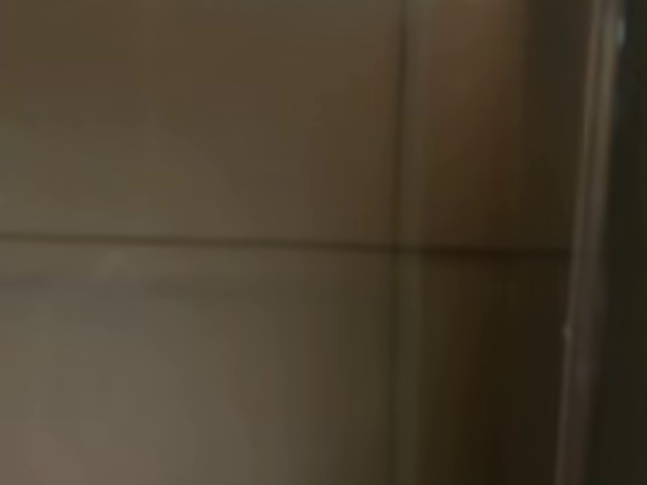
Q: Camera distance of pixel (334, 408)? Roughly is fine. Reply in plain English.
A: Estimated at 26 cm.
Q: Camera-to-pixel (46, 248) range? Roughly is fine. Reply in plain English.
A: The camera is 22 cm from pixel (46, 248).
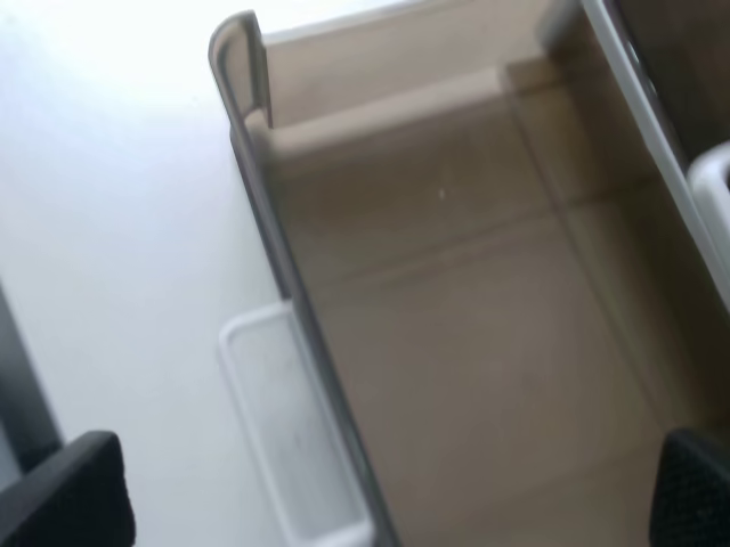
Q: Camera distance of pixel (553, 288)? Roughly is fine. Reply in plain English.
A: Estimated at 36 cm.
Q: Camera-to-pixel (298, 48) range? Roughly is fine. Reply in plain English.
A: The camera is 30 cm from pixel (298, 48).
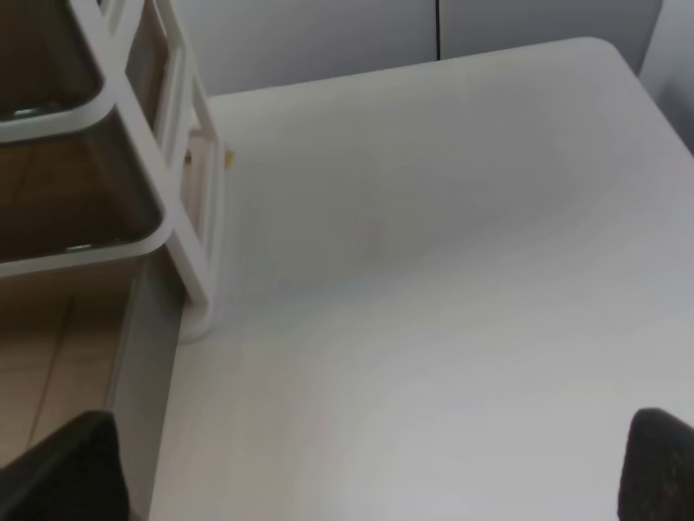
Q: Camera distance of pixel (236, 205)? Roughly is fine. Reply in plain English.
A: Estimated at 54 cm.
Q: Camera-to-pixel (223, 424) range? Roughly is fine. Reply in plain English.
A: The camera is 41 cm from pixel (223, 424).
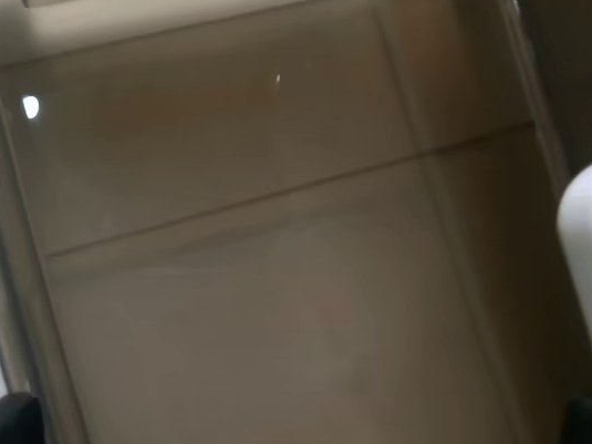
Q: Camera distance of pixel (260, 2)? Roughly is fine. Reply in plain English.
A: Estimated at 26 cm.
Q: Camera-to-pixel (222, 192) range? Roughly is fine. Reply in plain English.
A: The camera is 25 cm from pixel (222, 192).
